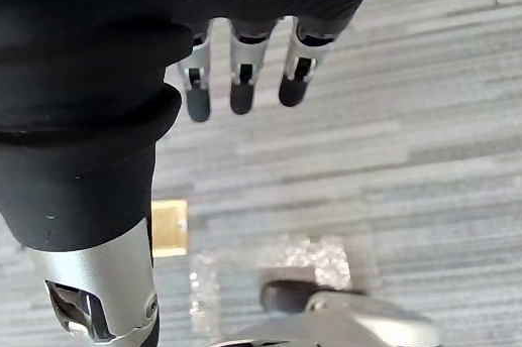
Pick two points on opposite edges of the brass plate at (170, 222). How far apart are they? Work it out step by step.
Actual size ≈ 11.4 cm
Endpoints: (170, 199), (170, 255)
Size in pixels = 255 - 199 = 56 px
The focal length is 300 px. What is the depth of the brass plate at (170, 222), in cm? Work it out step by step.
Distance from the camera = focal length * actual size / size in pixels = 300 * 11.4 / 56 = 61.1 cm
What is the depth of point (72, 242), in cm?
6.3
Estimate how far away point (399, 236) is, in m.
0.57
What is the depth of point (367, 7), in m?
0.72
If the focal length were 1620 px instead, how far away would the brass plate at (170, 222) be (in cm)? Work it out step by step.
Distance from the camera = focal length * actual size / size in pixels = 1620 * 11.4 / 56 = 329.8 cm
